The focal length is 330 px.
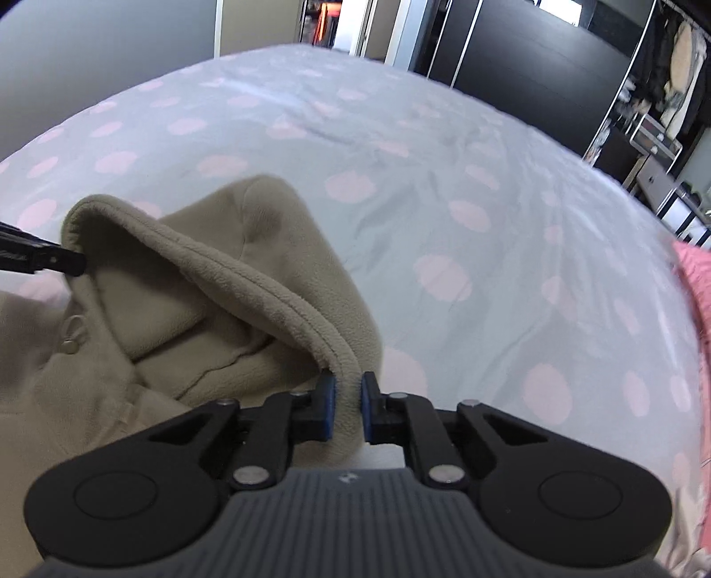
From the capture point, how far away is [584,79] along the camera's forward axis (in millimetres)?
1162

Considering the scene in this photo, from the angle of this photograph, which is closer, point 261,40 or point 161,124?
point 161,124

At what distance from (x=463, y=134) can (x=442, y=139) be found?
3.33 inches

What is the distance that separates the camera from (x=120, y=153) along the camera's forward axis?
0.387 m

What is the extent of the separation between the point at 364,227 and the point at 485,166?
337 millimetres

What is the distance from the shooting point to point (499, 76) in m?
1.428

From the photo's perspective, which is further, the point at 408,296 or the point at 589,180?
the point at 589,180

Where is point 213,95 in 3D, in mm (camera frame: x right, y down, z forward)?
(-284, -421, 550)

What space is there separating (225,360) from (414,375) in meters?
0.154

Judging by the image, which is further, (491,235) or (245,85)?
(245,85)

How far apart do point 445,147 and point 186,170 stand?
1.450ft

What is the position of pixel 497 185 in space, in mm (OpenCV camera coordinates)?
(250, -194, 506)

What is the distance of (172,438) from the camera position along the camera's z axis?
0.070m

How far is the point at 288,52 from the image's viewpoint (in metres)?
0.859

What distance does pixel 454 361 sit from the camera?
0.282 metres

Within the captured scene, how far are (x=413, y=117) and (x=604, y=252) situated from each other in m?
0.466

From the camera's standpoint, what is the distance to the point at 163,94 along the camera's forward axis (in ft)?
1.790

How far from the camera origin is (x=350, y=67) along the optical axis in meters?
0.813

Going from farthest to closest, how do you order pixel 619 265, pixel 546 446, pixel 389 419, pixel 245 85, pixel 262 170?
pixel 245 85
pixel 619 265
pixel 262 170
pixel 389 419
pixel 546 446

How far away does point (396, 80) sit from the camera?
31.36 inches

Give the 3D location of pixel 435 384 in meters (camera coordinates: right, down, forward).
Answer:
(0.071, 0.071, 0.265)

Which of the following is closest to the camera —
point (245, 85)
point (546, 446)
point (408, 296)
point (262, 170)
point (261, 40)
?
point (546, 446)

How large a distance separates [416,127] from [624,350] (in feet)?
1.762
